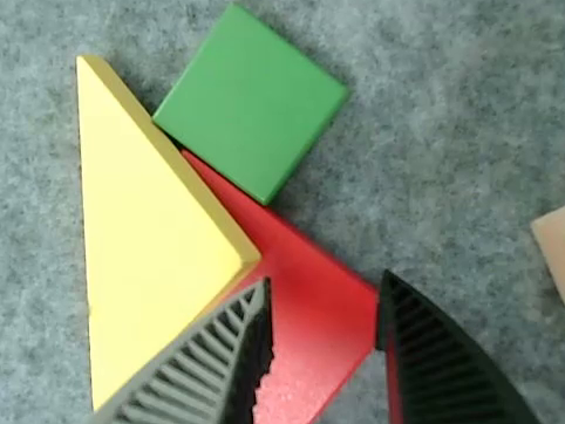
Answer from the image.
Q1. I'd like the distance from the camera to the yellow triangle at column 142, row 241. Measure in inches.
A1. Approximately 5.1 inches.

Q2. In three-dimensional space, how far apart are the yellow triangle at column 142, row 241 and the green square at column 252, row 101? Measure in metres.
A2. Roughly 0.043 metres.

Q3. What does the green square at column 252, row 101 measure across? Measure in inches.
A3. 1.4 inches, roughly.

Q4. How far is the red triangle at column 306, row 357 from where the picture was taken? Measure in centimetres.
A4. That's 13.3 centimetres.

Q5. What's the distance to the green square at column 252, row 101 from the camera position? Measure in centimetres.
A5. It's roughly 12.8 centimetres from the lens.

